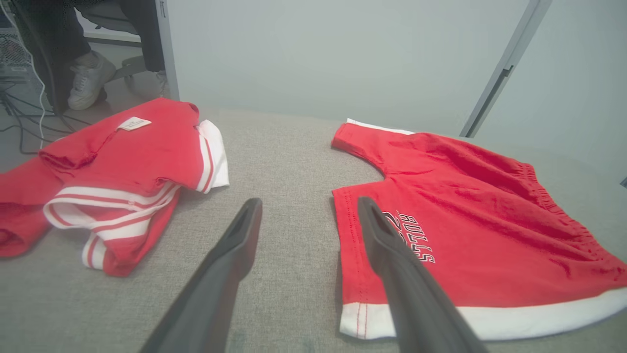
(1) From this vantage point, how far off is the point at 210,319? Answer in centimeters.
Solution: Maybe 6.0 centimeters.
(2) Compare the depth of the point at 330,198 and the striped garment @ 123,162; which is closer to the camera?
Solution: The striped garment @ 123,162 is closest.
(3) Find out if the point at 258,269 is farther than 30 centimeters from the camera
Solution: no
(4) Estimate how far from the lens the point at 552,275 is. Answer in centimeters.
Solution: I'd estimate 22.0 centimeters.
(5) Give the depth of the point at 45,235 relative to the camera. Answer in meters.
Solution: Roughly 0.191 meters from the viewpoint.
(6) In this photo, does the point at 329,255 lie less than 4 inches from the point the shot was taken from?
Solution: no
